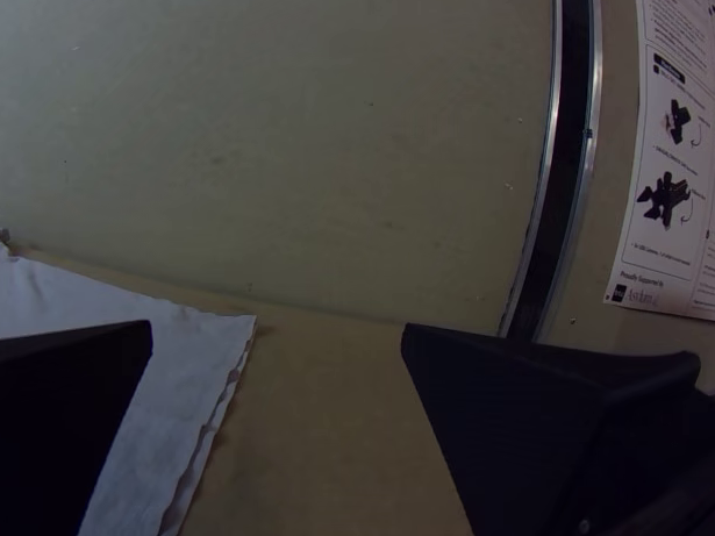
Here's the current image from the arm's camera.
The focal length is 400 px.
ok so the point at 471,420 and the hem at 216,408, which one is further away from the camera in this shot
It would be the hem at 216,408.
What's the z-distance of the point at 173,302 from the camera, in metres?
The camera is 0.460 metres from the point at 173,302.
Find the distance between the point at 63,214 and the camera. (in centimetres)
Approximately 49.2 centimetres.
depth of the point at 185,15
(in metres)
The camera is 0.451 metres from the point at 185,15.
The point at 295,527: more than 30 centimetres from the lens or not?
No
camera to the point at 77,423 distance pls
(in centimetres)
6.1 centimetres.
